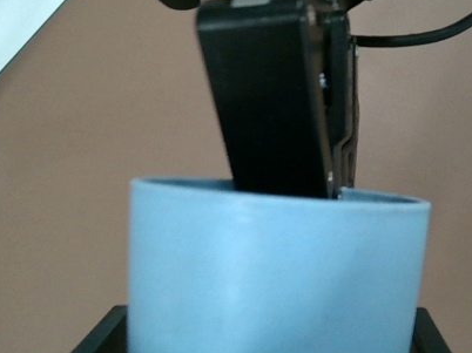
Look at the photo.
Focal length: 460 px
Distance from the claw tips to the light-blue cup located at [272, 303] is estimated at 6.8 centimetres.
